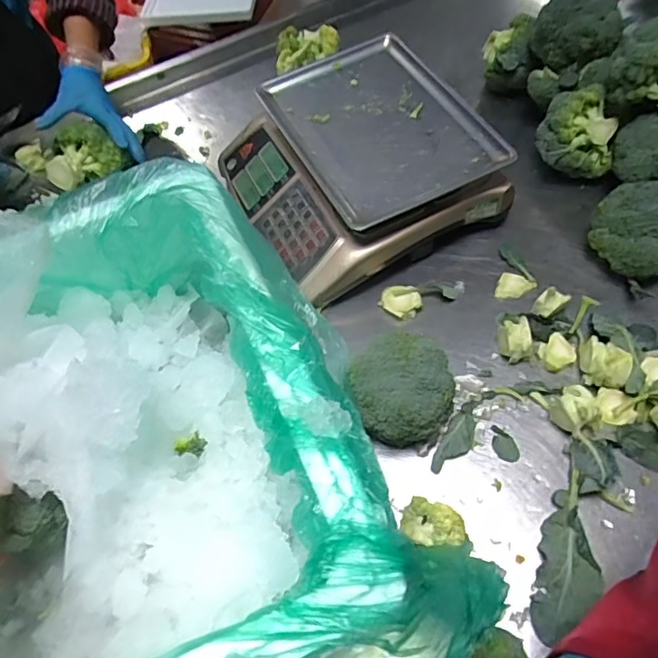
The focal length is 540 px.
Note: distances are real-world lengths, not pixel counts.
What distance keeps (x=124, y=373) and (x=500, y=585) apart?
314 millimetres

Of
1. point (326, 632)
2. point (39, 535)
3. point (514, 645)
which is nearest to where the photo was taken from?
point (326, 632)

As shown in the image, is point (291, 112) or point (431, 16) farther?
point (431, 16)

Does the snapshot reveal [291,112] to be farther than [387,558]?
Yes

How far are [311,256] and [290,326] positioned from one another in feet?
1.073

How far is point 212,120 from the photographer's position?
93.7 centimetres

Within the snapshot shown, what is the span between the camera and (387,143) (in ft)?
2.413

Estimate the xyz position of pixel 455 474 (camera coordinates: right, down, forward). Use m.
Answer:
(0.145, 0.166, 0.612)

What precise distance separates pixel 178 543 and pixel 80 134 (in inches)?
25.20

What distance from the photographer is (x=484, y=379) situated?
0.659m

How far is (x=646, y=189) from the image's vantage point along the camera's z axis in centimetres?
67.2

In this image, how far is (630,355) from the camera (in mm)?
612

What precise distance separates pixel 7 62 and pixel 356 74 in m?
0.531

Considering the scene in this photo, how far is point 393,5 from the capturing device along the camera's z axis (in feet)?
3.651

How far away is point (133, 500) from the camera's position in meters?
0.392

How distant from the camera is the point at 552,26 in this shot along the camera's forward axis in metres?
0.789

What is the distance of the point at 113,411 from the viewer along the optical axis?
34.3 cm

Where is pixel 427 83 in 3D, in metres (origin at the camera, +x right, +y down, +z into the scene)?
(0.146, -0.364, 0.783)

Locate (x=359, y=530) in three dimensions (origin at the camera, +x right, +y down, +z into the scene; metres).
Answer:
(0.018, 0.120, 0.321)

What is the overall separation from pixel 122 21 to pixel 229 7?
37.1 cm

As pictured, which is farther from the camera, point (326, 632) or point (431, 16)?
point (431, 16)

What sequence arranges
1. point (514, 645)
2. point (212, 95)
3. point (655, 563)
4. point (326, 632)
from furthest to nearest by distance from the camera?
point (212, 95), point (514, 645), point (655, 563), point (326, 632)

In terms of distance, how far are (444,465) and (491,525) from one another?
8.0cm
